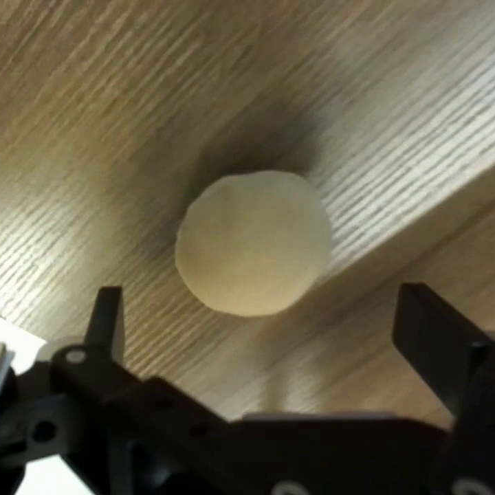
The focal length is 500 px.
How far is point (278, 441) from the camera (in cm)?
8.5
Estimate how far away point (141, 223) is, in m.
0.19
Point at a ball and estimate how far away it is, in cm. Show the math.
Location: (254, 245)
Opposite edges: (173, 255), (332, 233)
Apparent size = √((332 − 173)² + (255 − 233)²) = 161 px
True size ≈ 5.1 cm
Depth = focal length × true size / apparent size = 500 × 5.1 / 161 = 15.8 cm
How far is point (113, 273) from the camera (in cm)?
20.5
